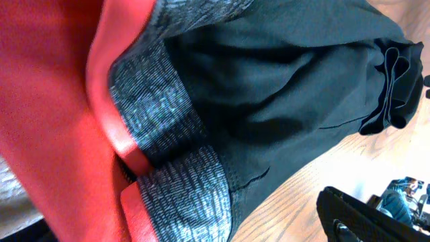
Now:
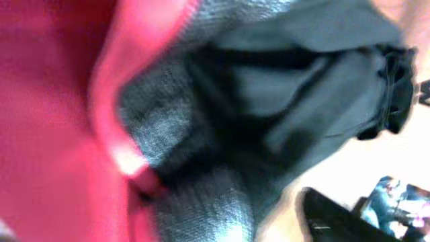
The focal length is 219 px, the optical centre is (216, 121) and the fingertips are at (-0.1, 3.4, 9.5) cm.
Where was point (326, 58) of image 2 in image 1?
[316, 52]
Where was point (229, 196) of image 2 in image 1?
[215, 170]
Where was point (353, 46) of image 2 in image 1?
[346, 41]
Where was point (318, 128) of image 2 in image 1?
[310, 120]
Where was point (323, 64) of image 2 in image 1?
[314, 58]
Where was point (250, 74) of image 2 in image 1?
[238, 66]
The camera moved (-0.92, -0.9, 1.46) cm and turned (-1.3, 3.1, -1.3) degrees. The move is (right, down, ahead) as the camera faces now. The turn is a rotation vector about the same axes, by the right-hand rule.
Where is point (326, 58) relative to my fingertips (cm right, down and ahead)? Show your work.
Match in image 1: (316, 52)
Lens distortion: small
Corrected for the turn = (316, 52) rotated by (1.3, -3.1, 1.3) degrees = (304, 50)
Disparity in x = 304 - 326 = -22 px
Pixels from centre = 304 - 216 = 88 px
Depth = (focal length * move right - pixels from centre * move ahead) / disparity = (219 * (-0.92) - 88 * 1.46) / (-22) = (-201.48 - 128.48) / (-22) = -329.96 / (-22) = 15.0 cm
Right of the camera = (x - centre x) * depth / focal length = (326 - 216) * 15.0 / 219 = 7.5 cm
Down from the camera = (y - centre y) * depth / focal length = (58 - 121) * 15.0 / 219 = -4.3 cm
From the fingertips = (right, down, depth) - fingertips = (7.5, -4.3, 15.0) - (-0.1, 3.4, 9.5) = (7.6, -7.7, 5.5) cm
Would closing now pinch that exact spot? no
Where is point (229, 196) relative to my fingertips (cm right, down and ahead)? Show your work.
Match in image 1: (215, 170)
Lens distortion: small
Corrected for the turn = (215, 170) rotated by (1.3, -3.1, 1.3) degrees = (202, 165)
Disparity in y = 165 - 196 = -31 px
Pixels from centre = 165 - 121 = 44 px
Depth = (focal length * move down - pixels from centre * move ahead) / disparity = (219 * (-0.9) - 44 * 1.46) / (-31) = (-197.1 - 64.24) / (-31) = -261.34 / (-31) = 8.4 cm
Right of the camera = (x - centre x) * depth / focal length = (229 - 216) * 8.4 / 219 = 0.5 cm
Down from the camera = (y - centre y) * depth / focal length = (196 - 121) * 8.4 / 219 = 2.9 cm
From the fingertips = (right, down, depth) - fingertips = (0.5, 2.9, 8.4) - (-0.1, 3.4, 9.5) = (0.6, -0.5, -1.1) cm
Would closing now pinch that exact spot? yes
